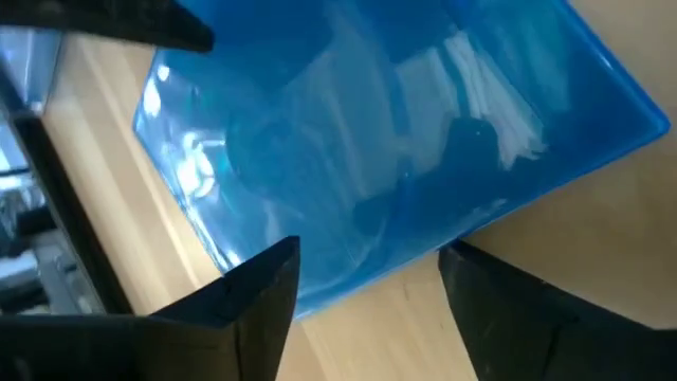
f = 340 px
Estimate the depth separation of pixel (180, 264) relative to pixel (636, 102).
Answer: Approx. 162mm.
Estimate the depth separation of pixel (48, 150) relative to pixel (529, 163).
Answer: Approx. 241mm.
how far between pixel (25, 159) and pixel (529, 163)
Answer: Approx. 414mm.
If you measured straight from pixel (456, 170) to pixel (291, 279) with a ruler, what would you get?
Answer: Approx. 53mm.
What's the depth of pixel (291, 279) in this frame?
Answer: Approx. 75mm.
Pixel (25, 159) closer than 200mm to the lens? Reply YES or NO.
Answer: NO.
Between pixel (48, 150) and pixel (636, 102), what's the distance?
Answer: Approx. 429mm.
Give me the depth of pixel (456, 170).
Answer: Approx. 94mm.
